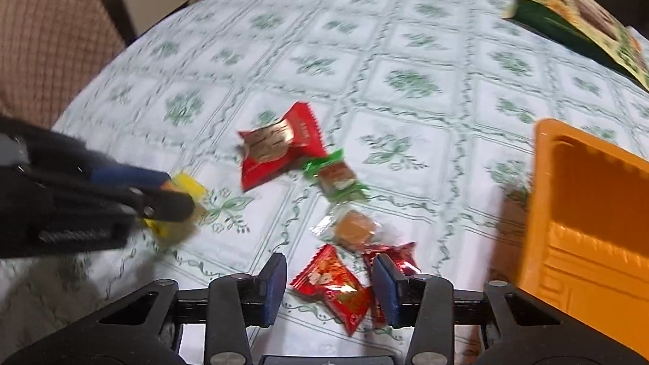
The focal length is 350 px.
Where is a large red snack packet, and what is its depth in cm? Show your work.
Position in the image: (274, 146)
Opposite edges: (244, 158), (317, 126)
Size in pixels = sqrt((317 - 244)^2 + (158 - 126)^2) = 80 px
True size: about 5.7 cm
Distance from the camera = focal length * true size / size in pixels = 350 * 5.7 / 80 = 24.9 cm
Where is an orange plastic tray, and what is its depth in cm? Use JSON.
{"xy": [611, 229], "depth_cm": 18.3}
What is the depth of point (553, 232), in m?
0.20
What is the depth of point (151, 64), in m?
0.36
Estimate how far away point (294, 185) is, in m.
0.24
